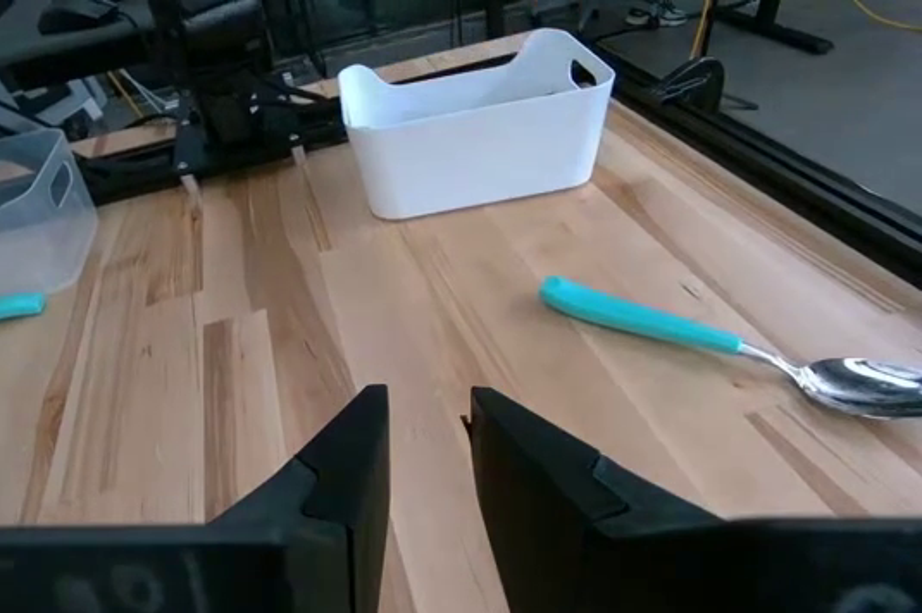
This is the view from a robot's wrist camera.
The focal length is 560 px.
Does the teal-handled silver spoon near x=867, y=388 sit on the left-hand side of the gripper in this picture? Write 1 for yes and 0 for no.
0
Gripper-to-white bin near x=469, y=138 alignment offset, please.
The move is 5.0 centimeters to the right and 3.0 centimeters up.
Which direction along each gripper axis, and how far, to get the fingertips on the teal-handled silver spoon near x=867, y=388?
The fingertips will meet the teal-handled silver spoon near x=867, y=388 after a gripper-frame move of 21.4 centimeters to the right, 6.9 centimeters down and 13.2 centimeters forward.
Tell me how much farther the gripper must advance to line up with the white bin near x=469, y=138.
About 31.6 centimeters along the axis.
